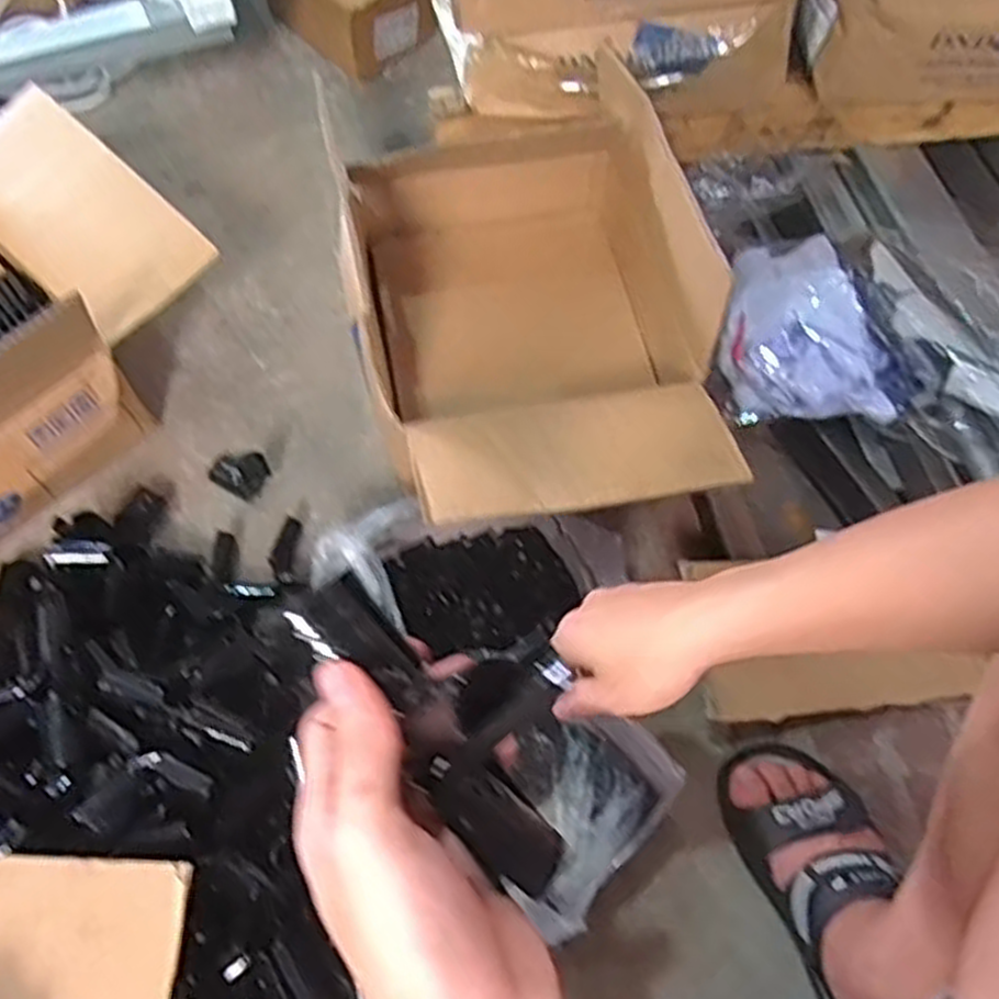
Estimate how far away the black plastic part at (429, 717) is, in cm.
31.6
